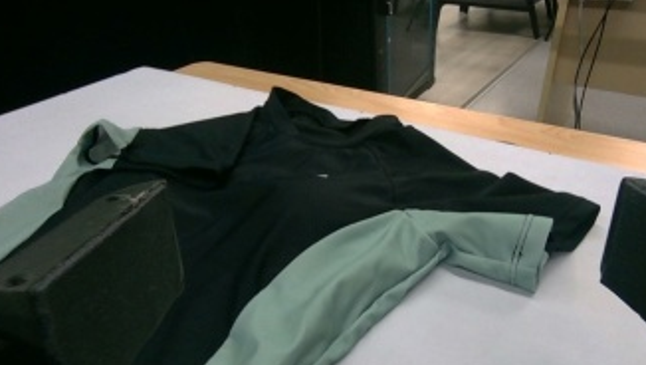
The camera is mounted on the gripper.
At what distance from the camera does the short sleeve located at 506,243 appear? 0.247 m
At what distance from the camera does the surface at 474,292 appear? 0.251 m
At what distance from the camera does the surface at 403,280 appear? 0.252 m
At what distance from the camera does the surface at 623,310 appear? 0.226 m
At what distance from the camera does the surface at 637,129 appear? 1.736 m
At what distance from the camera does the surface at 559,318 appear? 0.228 m
